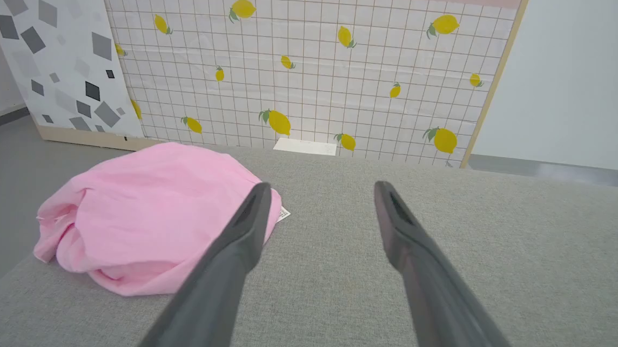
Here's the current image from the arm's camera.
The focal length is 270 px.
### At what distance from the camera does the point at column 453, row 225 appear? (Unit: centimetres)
31.5 cm

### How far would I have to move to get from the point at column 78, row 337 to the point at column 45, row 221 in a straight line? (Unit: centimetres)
14.3 cm

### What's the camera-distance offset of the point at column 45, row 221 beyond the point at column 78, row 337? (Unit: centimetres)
6.9 cm

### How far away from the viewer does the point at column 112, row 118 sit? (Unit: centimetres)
107.0 cm

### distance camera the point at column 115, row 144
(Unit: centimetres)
114.8 cm

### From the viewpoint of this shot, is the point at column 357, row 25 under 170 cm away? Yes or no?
yes

